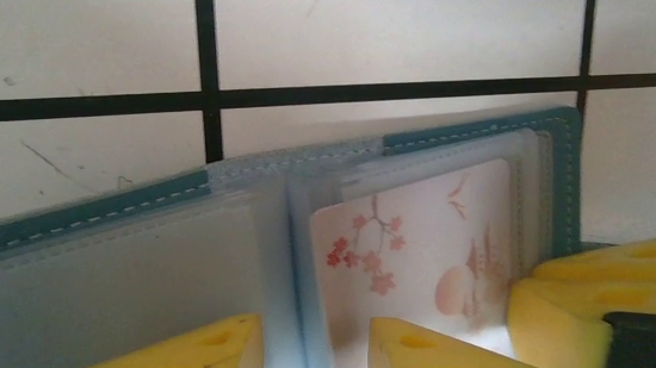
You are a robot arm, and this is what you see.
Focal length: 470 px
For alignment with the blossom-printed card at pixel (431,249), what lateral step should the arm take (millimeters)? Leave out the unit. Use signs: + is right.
+27

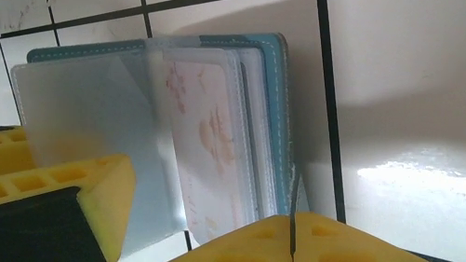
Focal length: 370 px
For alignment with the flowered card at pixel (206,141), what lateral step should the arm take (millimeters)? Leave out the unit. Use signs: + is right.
-34

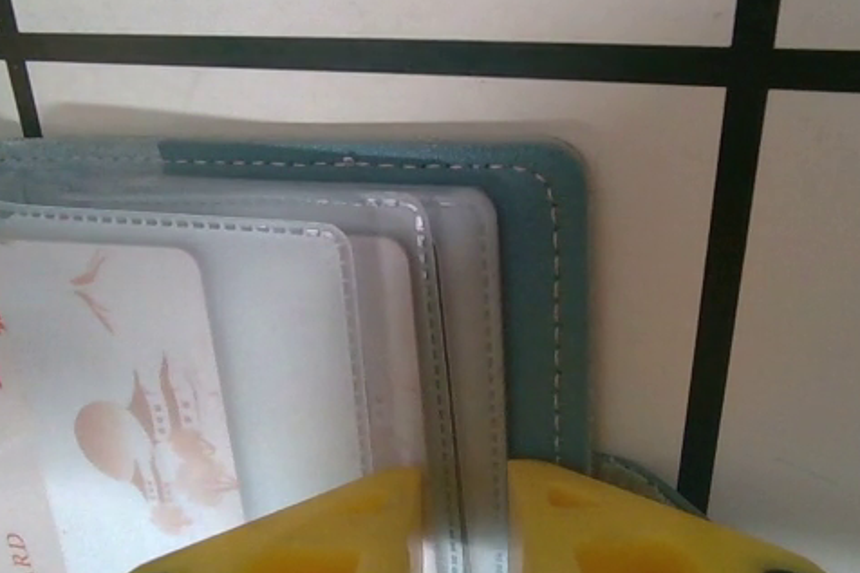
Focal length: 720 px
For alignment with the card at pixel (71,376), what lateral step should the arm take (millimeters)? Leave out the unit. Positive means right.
-54

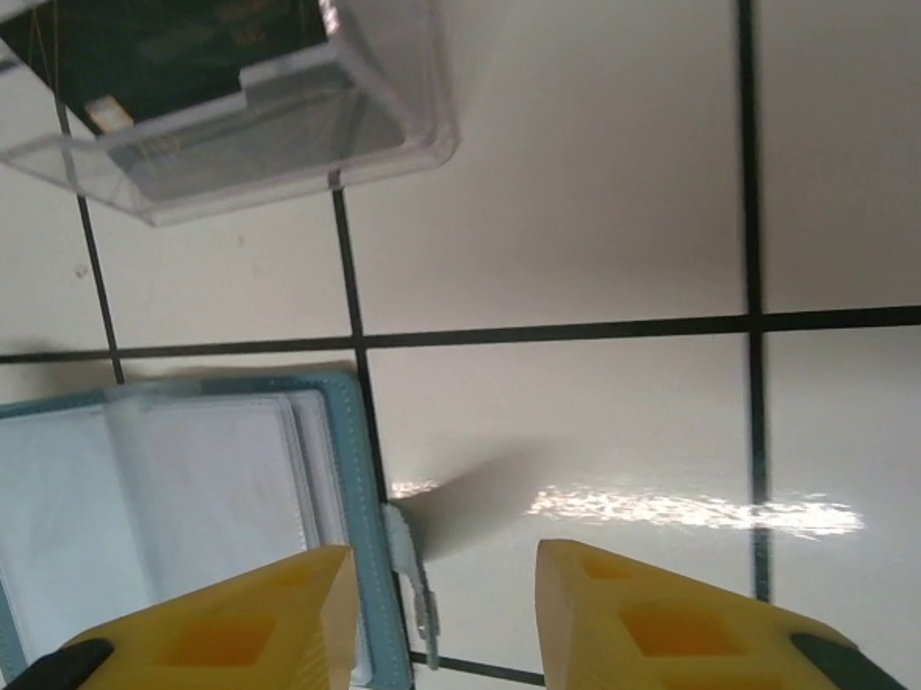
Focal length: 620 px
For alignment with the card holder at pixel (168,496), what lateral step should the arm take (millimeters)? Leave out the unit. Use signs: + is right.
-89

